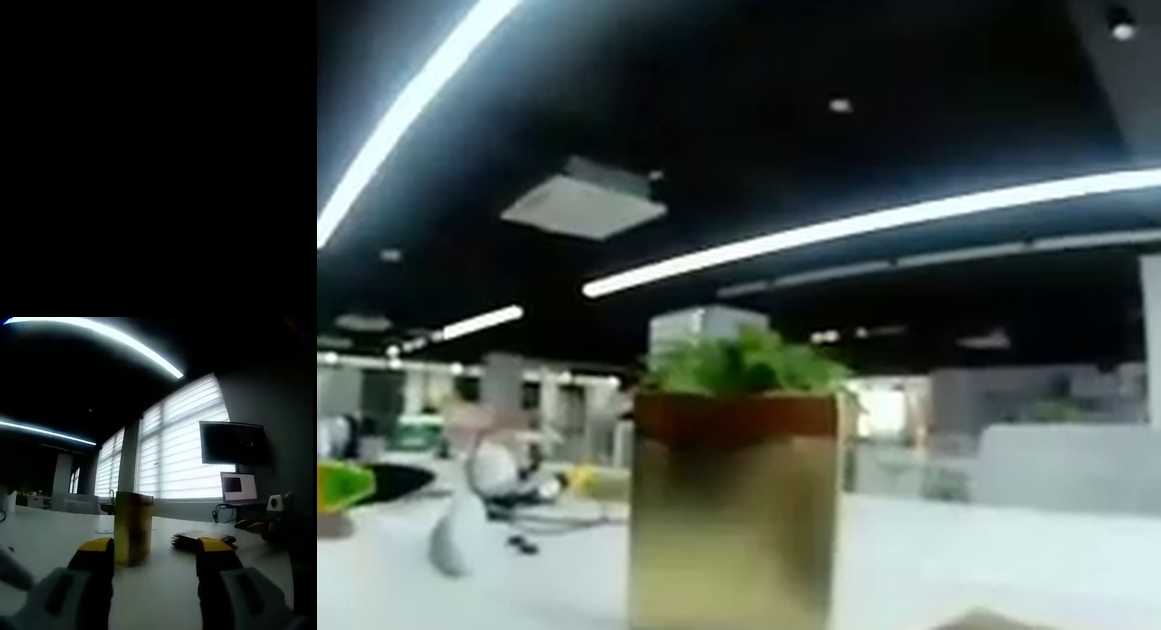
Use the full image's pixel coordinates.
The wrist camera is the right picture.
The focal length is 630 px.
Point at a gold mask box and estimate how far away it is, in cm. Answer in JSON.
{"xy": [739, 513], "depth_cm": 34.8}
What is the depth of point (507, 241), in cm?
529.9
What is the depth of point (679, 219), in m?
4.938
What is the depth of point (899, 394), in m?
5.383
